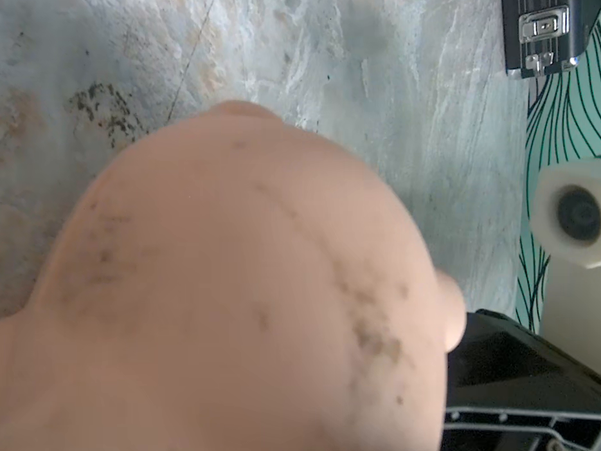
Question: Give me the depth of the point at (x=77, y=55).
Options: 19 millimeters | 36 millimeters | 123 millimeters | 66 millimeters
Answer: 123 millimeters

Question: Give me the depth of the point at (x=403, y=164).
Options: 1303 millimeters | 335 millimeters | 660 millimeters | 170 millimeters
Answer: 335 millimeters

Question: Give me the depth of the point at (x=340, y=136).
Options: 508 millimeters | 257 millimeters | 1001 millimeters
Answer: 257 millimeters

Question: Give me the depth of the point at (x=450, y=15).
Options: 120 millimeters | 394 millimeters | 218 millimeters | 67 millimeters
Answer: 394 millimeters

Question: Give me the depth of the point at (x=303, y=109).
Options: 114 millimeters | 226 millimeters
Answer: 226 millimeters

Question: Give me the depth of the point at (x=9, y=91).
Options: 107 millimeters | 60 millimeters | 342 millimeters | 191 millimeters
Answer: 107 millimeters

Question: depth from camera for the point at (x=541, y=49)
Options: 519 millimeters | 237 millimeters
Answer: 519 millimeters

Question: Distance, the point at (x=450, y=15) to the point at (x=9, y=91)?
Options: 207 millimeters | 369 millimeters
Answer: 369 millimeters

